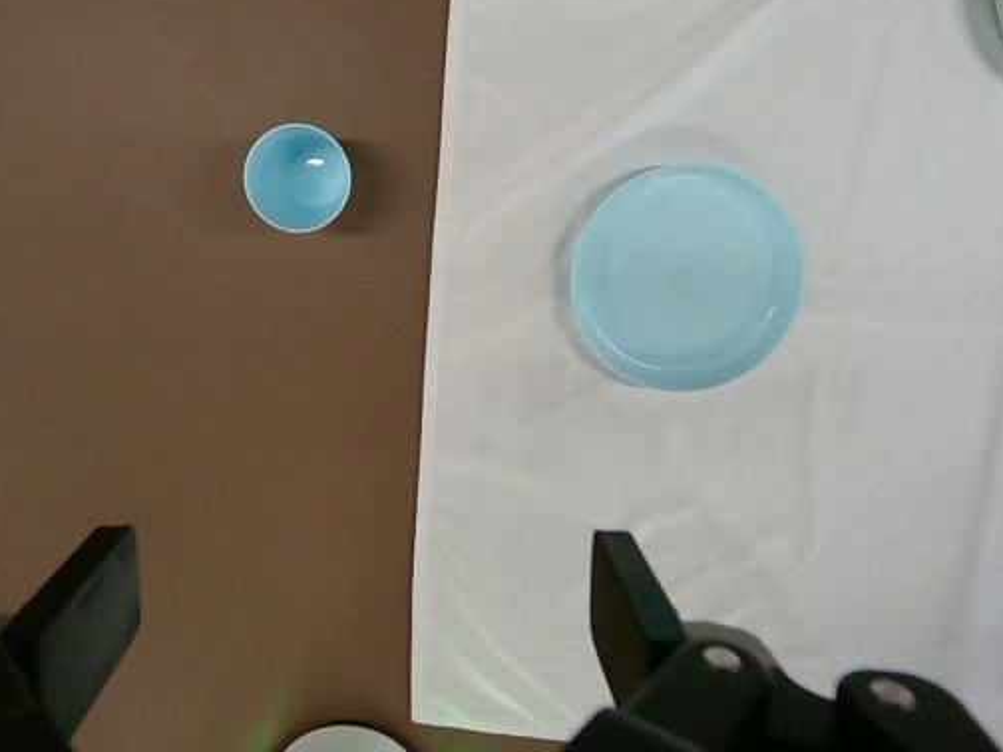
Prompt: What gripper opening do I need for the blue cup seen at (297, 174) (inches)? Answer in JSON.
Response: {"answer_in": 3.4}

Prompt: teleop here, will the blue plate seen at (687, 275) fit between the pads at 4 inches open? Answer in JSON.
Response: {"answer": false}

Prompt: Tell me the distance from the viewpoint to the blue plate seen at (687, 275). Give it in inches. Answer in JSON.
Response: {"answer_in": 24.7}

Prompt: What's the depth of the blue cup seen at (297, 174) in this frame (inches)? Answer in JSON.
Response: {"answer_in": 24.6}

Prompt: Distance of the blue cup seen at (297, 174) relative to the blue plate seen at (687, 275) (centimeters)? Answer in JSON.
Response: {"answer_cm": 32.7}

